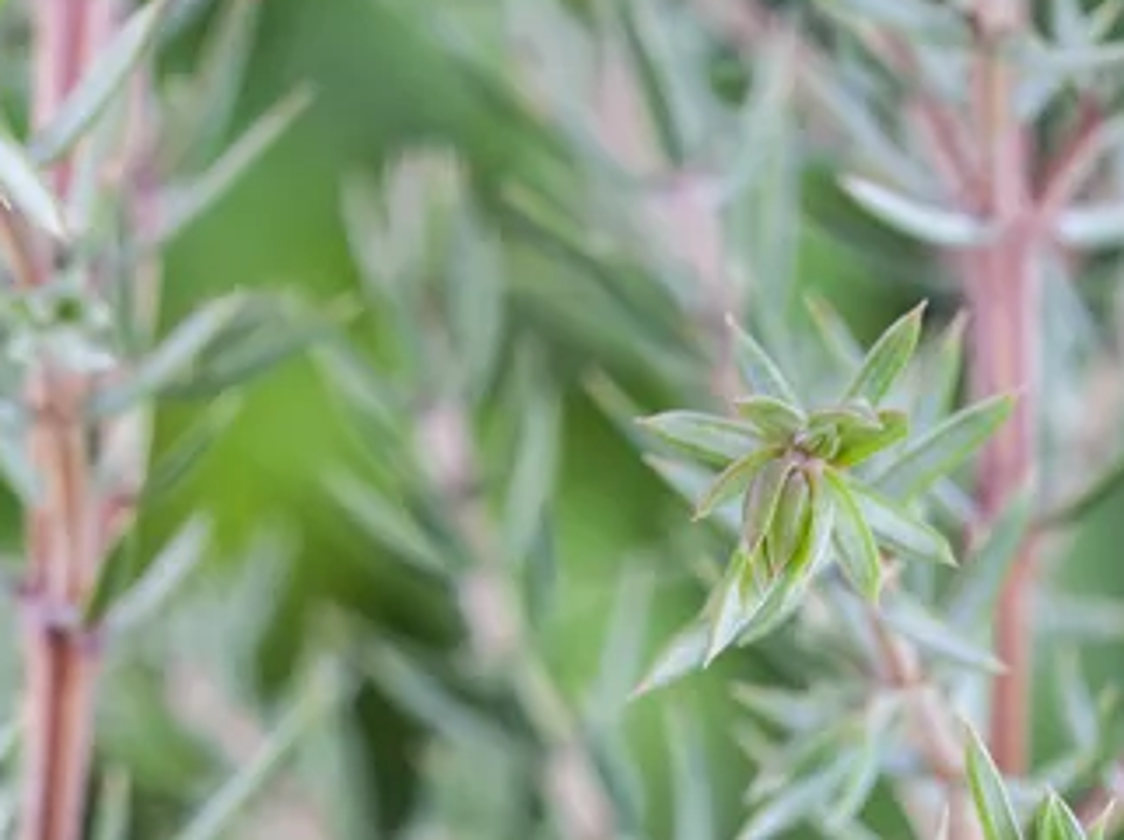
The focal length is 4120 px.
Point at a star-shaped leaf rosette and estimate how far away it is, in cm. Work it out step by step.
Pixel: (821, 477)
Edges: (656, 673), (957, 365)
Size in the image = sqrt((957 - 656)^2 + (673 - 365)^2) = 431 px
True size: about 1.3 cm
Depth = focal length * true size / size in the image = 4120 * 1.3 / 431 = 12.4 cm
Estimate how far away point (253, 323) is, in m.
0.165
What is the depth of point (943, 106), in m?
0.170
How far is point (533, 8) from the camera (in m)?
0.189
